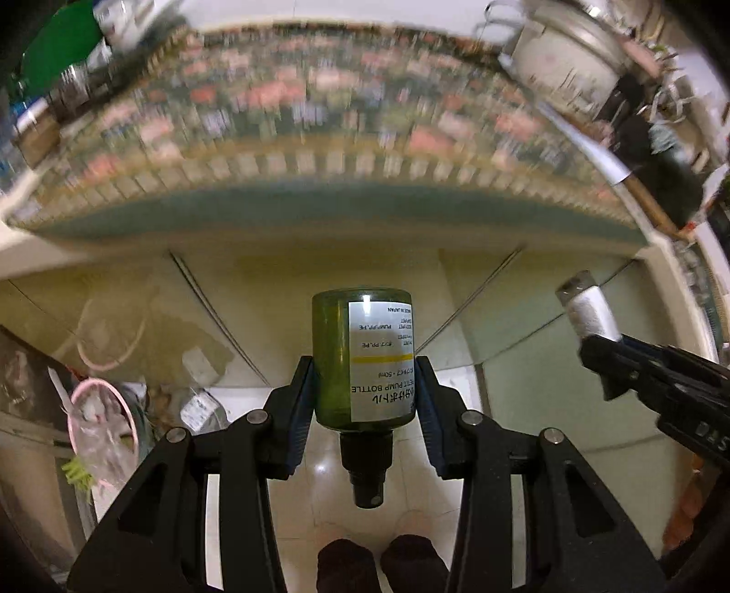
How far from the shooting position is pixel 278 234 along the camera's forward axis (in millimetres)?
181

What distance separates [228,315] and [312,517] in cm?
70.0

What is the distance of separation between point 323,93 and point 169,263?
205mm

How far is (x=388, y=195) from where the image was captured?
6.20 inches

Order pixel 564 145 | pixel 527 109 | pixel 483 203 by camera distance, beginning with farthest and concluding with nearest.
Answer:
pixel 527 109
pixel 564 145
pixel 483 203

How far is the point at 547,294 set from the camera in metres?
0.40

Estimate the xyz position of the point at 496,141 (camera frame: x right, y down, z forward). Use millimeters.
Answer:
(124, -145, 217)

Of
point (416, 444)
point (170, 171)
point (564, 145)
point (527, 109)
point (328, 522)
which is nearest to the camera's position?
point (170, 171)

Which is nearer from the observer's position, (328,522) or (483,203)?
(483,203)

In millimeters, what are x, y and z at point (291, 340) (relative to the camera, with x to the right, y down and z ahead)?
(-111, 69, 410)

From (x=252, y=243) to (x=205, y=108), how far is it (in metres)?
0.14

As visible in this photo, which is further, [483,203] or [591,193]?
[591,193]

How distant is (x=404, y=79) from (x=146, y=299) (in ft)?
1.30

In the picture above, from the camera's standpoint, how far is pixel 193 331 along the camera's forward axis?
33.7 cm

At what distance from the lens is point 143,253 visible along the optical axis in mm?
178

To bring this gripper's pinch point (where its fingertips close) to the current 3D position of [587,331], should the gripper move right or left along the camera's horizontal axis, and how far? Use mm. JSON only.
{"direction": "right", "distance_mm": 124}

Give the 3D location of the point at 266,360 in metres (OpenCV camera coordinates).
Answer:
(-0.186, 0.124, 0.496)

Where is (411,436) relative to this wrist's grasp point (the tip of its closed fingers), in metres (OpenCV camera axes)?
(0.145, 0.411, 0.662)

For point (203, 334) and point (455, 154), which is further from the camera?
point (203, 334)

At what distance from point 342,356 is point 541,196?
0.20 m

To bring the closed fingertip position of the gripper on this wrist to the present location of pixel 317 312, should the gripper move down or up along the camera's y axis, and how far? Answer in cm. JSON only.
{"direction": "up", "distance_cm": 2.8}

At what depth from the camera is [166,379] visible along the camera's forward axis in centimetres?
59.8

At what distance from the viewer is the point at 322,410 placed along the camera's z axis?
3.82 inches

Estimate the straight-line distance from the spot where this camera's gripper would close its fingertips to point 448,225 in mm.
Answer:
112

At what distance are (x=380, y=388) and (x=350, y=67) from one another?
35.9 centimetres

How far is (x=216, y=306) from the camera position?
11.12 inches

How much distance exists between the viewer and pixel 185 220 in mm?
136
